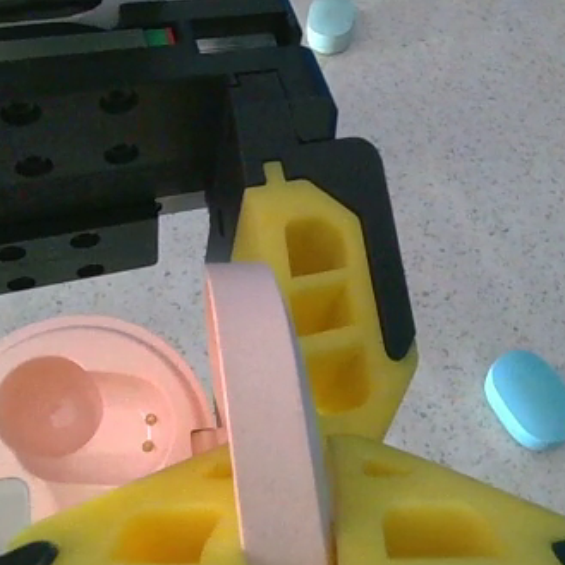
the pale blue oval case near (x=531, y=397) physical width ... 43 mm
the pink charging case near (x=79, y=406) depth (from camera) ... 98 mm
